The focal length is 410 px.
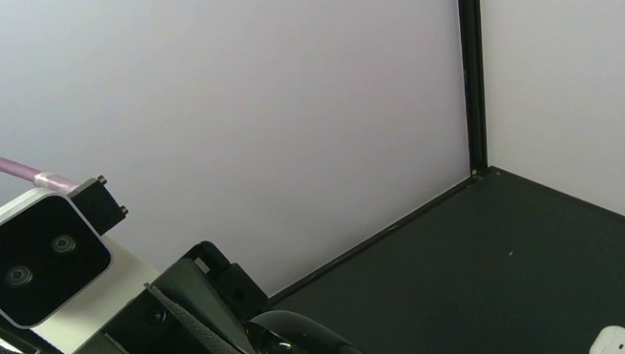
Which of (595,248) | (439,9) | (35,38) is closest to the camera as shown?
(35,38)

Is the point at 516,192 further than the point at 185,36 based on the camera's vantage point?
Yes

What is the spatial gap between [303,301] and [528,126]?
0.54 m

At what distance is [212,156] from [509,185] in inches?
23.20

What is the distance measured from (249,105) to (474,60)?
0.48 meters

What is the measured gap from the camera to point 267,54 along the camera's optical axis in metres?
0.64

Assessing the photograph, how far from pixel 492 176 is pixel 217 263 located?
780 mm

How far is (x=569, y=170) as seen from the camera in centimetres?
74.6

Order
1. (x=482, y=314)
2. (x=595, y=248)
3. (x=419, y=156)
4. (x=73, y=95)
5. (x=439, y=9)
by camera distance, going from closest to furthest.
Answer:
(x=73, y=95) < (x=482, y=314) < (x=595, y=248) < (x=439, y=9) < (x=419, y=156)

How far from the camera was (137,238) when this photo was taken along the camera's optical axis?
641 millimetres

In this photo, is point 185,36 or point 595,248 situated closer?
point 185,36

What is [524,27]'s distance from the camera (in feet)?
2.32

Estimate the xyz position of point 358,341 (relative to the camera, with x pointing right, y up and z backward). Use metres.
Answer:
(0.068, -0.241, -0.604)

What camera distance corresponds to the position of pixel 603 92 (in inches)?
24.79

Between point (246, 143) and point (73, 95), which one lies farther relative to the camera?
point (246, 143)

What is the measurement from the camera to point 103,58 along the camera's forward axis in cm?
54.3

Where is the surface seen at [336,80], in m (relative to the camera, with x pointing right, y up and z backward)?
(0.042, 0.167, -0.713)

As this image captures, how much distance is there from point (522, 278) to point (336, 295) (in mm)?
296

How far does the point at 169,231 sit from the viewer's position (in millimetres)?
661

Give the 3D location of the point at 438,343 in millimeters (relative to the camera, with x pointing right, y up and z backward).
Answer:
(175, -231, -563)

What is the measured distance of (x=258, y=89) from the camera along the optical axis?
65.3cm

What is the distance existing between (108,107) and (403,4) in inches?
20.14

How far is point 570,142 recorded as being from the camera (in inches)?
28.37
